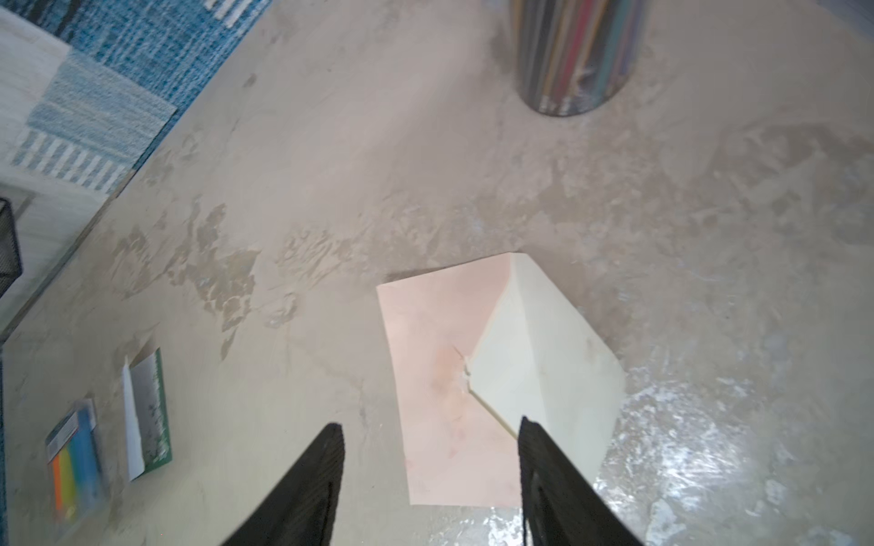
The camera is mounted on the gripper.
Looking down the gripper's axis, the fingertips are behind the envelope at (439, 378) by 0.12 m.
